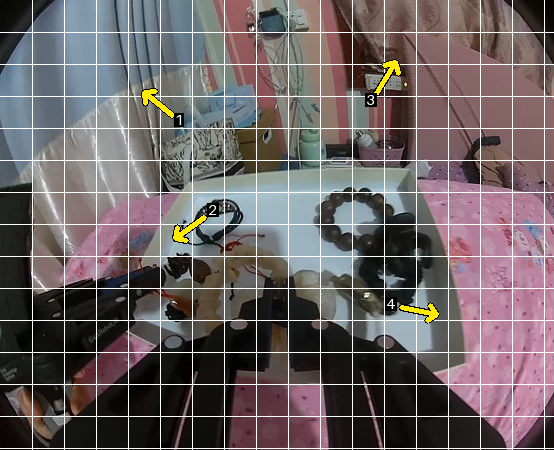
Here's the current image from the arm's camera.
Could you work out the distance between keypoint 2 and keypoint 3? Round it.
I'd say 93 centimeters.
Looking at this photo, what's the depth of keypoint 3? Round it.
55 centimeters, roughly.
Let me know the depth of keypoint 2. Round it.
I'd estimate 28 centimeters.
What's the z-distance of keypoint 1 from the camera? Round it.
Maybe 39 centimeters.
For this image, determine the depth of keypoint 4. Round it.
The depth is 14 centimeters.
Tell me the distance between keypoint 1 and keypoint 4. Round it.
~70 centimeters
